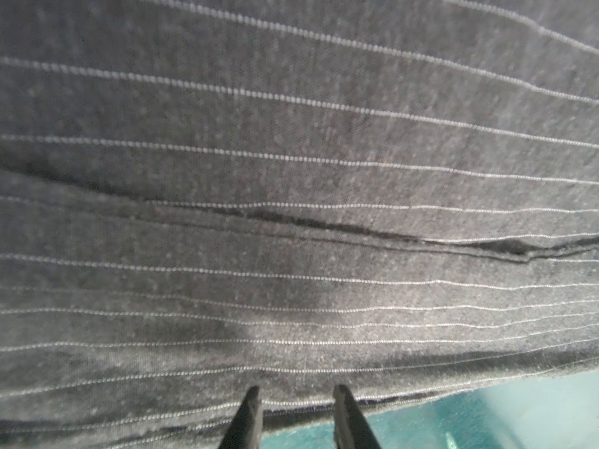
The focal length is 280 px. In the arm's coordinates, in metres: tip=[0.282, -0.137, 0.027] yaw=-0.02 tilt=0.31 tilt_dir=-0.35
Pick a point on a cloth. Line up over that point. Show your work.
Cloth: pixel (291, 197)
Going straight down, the gripper lands at: (282, 364)
Offset right in the picture ≈ 0.003 m
Offset up in the picture ≈ 0.064 m
Picture right, in the arm's axes = (cos(yaw), sin(yaw)) = (cos(-0.02), sin(-0.02)) = (1.000, -0.020)
Picture up, in the arm's axes = (-sin(yaw), cos(yaw)) = (0.020, 1.000)
Move = offset right × picture right + offset up × picture up = 0.003 × (1.000, -0.020) + 0.064 × (0.020, 1.000) = (0.004, 0.064) m
Target = tip + move = (0.282, -0.137) + (0.004, 0.064) = (0.286, -0.073) m
Length of the move = √(0.004² + 0.064²) = 0.064 m
Lined up before moving (within 0.02 m)? 0.064 ≥ 0.02, so no
